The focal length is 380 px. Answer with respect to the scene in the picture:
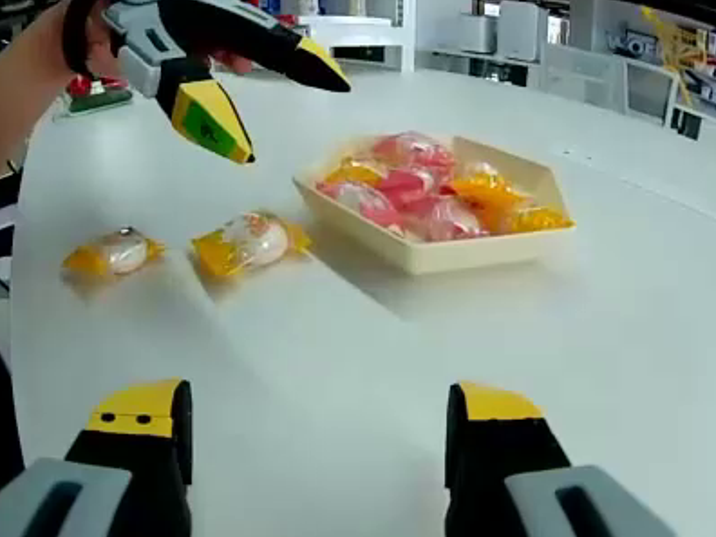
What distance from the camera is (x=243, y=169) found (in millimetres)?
362

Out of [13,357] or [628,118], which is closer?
[13,357]

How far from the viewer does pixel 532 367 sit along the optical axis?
17.2 cm

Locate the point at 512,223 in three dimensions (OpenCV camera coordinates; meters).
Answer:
(0.096, -0.025, 0.222)

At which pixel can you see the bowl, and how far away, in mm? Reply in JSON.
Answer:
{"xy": [447, 254], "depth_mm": 206}

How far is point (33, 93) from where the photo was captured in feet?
0.642

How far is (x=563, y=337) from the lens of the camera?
0.187 m

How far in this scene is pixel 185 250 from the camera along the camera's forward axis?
242 mm

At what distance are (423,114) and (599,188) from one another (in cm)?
31.6

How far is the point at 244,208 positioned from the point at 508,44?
8.037ft

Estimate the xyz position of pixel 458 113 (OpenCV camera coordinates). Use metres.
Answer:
(0.178, -0.260, 0.599)

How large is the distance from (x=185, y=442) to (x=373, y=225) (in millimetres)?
155

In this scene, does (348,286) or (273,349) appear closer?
(273,349)

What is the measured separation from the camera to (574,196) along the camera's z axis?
0.336 meters

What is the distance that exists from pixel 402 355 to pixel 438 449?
0.176 ft

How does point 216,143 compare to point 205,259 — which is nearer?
point 216,143

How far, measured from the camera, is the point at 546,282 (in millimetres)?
228

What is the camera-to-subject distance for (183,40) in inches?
8.10
